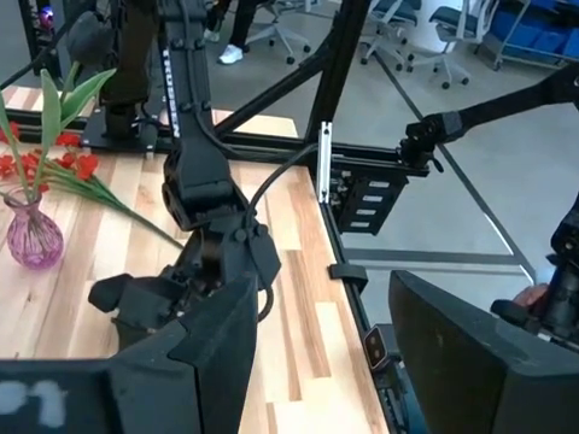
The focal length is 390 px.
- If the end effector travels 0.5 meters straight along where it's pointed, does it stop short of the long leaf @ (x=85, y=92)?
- No.
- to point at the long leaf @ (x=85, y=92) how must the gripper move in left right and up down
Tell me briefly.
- 0.220 meters to the left and 0.044 meters up to line up with the long leaf @ (x=85, y=92).
